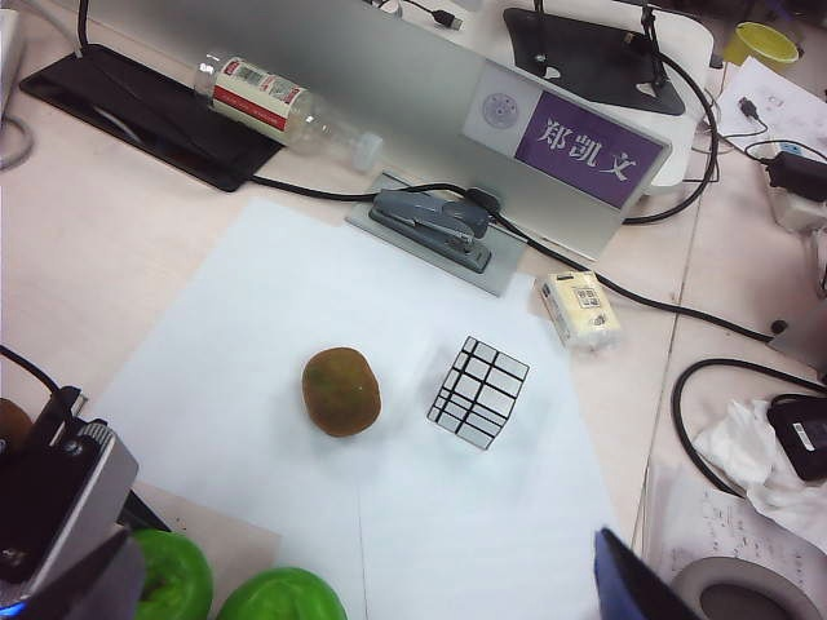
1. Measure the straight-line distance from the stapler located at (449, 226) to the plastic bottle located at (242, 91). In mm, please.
Approximately 261 millimeters.
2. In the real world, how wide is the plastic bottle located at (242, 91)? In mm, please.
Approximately 61 millimeters.
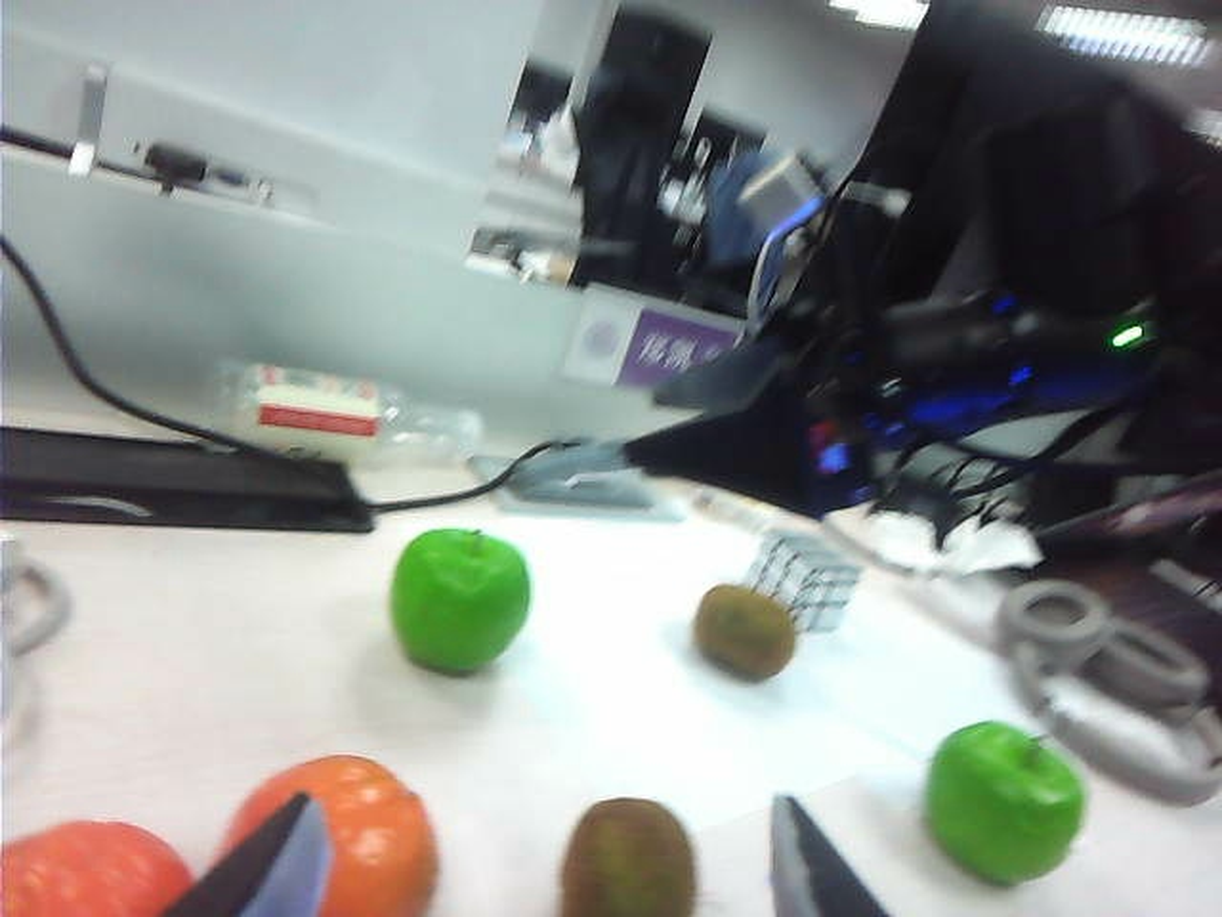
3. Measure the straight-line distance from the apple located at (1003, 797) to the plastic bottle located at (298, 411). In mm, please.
Approximately 503 millimeters.
